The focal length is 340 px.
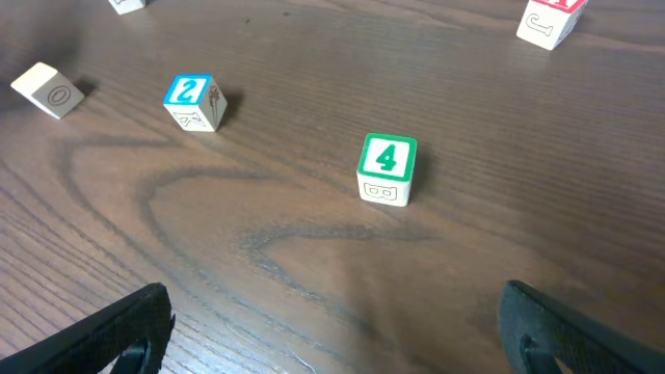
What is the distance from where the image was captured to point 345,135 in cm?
23.8

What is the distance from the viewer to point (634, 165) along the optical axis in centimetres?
19.7

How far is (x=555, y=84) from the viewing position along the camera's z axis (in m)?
0.233

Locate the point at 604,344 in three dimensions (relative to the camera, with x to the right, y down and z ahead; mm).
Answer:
(50, 29, 61)

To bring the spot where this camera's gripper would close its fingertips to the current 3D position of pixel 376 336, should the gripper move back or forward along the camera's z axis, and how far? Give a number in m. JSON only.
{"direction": "forward", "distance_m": 0.078}

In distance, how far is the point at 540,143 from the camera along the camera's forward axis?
212 mm

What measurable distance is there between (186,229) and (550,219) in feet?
0.723

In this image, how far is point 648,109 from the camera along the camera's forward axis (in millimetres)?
213

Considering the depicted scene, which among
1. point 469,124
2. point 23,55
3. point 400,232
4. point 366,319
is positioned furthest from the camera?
point 23,55

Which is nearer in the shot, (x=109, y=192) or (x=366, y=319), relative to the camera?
(x=366, y=319)

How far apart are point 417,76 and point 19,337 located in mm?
312

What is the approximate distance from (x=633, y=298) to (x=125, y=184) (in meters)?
0.315

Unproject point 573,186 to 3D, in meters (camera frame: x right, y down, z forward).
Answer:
(0.143, 0.001, 0.196)

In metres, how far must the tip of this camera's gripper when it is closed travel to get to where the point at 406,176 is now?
0.104

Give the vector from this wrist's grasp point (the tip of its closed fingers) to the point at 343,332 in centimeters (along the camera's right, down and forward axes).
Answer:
(0.8, 4.2, 8.1)

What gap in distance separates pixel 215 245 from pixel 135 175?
0.307 ft

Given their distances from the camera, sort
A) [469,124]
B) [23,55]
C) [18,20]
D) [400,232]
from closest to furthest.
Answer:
[400,232] < [469,124] < [23,55] < [18,20]

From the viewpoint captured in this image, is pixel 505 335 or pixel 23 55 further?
pixel 23 55

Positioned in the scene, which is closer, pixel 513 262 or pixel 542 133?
pixel 513 262

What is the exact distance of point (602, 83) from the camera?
228mm

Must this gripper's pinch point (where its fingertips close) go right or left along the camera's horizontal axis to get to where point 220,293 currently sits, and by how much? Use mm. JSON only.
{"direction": "left", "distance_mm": 63}

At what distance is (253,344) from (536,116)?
0.226 meters

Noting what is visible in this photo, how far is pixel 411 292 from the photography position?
181mm

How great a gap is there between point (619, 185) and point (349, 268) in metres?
0.163

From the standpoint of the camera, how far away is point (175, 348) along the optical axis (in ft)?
0.605

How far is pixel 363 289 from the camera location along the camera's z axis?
185 millimetres

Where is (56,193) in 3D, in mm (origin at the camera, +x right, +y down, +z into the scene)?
(-206, 6, 252)
